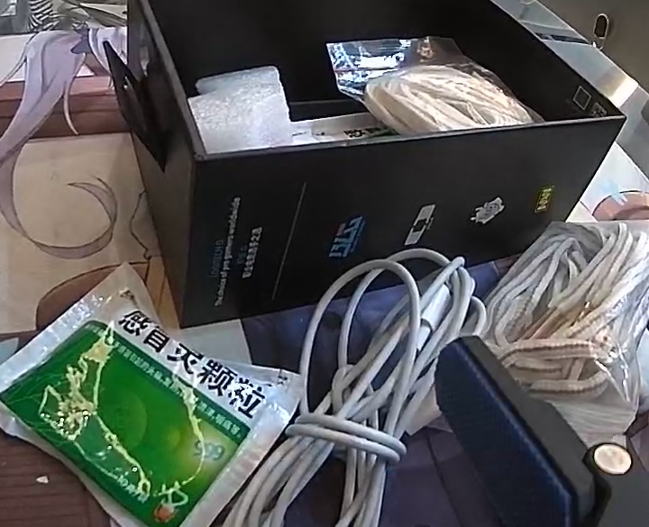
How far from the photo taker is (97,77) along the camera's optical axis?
10.10 inches

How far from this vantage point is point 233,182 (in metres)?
0.135

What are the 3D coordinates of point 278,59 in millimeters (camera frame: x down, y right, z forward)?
(-95, -19, 245)

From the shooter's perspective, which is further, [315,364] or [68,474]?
[315,364]

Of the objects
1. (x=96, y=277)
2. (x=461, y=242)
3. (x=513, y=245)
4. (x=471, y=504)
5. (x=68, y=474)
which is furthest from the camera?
(x=513, y=245)

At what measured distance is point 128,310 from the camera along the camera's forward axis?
16.4 centimetres

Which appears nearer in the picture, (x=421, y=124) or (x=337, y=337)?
(x=337, y=337)

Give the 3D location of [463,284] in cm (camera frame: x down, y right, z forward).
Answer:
(0.7, 4.4, 17.0)

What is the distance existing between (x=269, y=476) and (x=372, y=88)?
0.571 ft

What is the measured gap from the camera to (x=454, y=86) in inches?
9.52

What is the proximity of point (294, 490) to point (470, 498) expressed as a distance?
0.064m

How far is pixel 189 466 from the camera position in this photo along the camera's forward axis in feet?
0.463

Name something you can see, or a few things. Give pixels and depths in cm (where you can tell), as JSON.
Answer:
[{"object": "black open box", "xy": [353, 201], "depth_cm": 16.1}, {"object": "coiled white cable", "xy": [324, 444]}, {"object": "bagged cord", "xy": [444, 98]}, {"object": "green sachet", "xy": [139, 420], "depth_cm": 14.4}]

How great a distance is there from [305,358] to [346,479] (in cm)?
4.2

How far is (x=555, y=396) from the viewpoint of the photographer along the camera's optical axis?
15.6 cm

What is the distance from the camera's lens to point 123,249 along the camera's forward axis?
7.60 inches

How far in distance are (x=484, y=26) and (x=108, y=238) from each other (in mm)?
207

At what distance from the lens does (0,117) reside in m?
0.221
